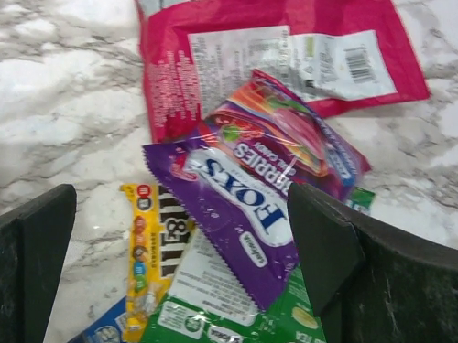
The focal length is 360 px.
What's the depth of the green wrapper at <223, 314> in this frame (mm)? about 231 millimetres
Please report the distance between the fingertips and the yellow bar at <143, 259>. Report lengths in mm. about 140 millimetres
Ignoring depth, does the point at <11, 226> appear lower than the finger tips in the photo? yes
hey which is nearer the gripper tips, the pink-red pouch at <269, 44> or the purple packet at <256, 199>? the purple packet
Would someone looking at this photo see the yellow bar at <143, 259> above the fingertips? no
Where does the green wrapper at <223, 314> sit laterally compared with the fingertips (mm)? right 23 millimetres
